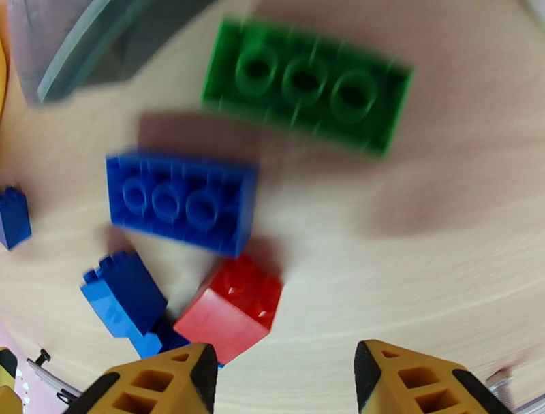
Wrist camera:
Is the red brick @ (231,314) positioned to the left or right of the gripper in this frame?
left
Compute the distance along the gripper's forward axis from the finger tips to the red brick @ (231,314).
~2.1 cm
